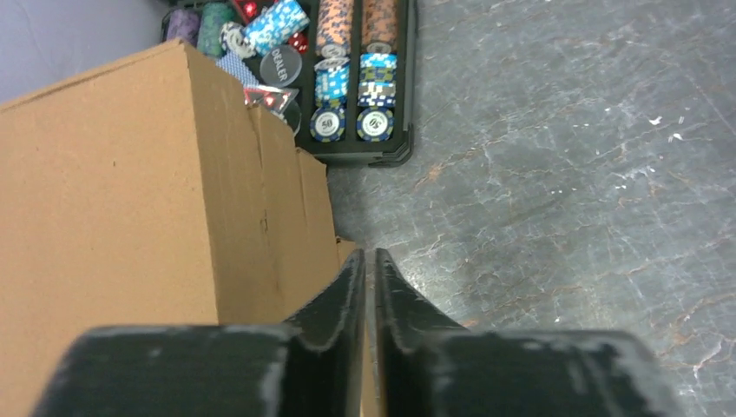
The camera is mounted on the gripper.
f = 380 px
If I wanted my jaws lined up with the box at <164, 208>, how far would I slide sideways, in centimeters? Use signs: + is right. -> -11.5
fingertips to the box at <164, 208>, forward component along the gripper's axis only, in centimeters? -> 5.3
